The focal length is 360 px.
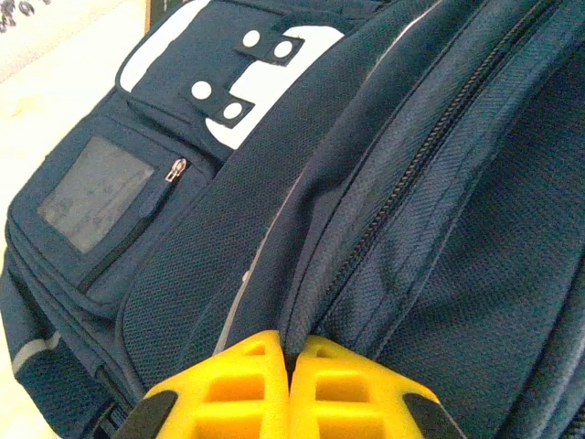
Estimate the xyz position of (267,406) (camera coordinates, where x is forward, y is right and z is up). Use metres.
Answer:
(0.060, -0.003, -0.031)

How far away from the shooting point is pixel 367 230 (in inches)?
3.47

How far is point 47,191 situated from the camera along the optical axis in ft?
0.869

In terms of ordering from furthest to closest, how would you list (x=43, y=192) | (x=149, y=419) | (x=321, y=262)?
(x=43, y=192)
(x=321, y=262)
(x=149, y=419)

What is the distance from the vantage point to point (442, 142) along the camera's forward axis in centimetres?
9.1

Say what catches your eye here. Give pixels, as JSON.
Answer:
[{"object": "bag", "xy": [439, 229]}, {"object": "small zipped window pocket", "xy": [96, 192]}]

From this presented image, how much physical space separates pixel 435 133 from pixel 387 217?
24mm

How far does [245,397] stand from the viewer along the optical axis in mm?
73

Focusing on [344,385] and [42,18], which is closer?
[344,385]

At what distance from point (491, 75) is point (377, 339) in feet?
0.250

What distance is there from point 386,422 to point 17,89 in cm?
52.8

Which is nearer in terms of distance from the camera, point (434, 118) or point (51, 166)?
point (434, 118)

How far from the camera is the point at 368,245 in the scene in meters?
0.089

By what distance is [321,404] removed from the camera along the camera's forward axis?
0.197ft

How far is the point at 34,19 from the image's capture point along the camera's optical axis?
412 mm

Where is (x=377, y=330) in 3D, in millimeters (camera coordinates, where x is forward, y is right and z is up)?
(95, 24, -28)

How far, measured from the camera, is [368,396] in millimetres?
67

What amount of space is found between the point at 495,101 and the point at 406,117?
0.093ft
